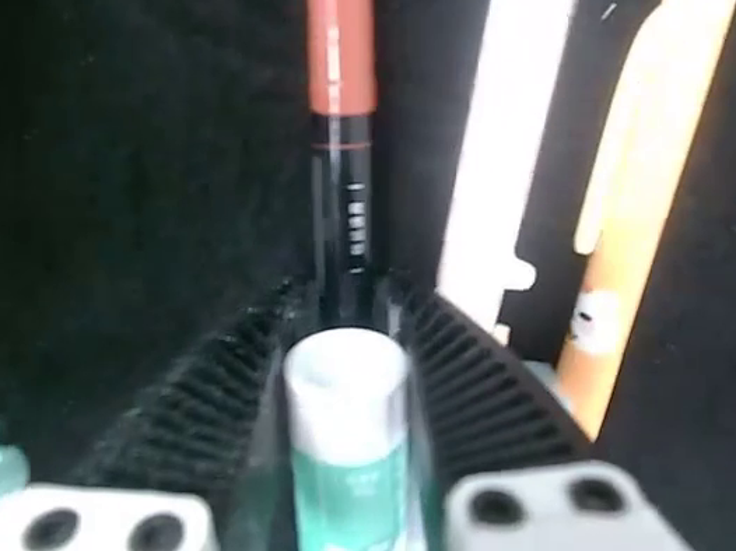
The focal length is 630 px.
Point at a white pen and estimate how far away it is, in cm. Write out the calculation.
Position in the image: (515, 92)
Endpoints: (472, 96), (548, 108)
Size in the image = sqrt((548 - 472)^2 + (108 - 96)^2) = 77 px
Actual size ≈ 1.4 cm
Depth = focal length * actual size / size in the image = 630 * 1.4 / 77 = 11.5 cm
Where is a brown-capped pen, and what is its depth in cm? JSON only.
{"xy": [342, 92], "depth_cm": 10.2}
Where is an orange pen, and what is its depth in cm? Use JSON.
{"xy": [648, 148], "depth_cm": 12.0}
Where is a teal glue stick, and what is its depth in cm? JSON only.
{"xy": [346, 442], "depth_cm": 10.4}
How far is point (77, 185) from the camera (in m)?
0.12
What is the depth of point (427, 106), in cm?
11.8
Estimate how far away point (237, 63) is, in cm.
11.4
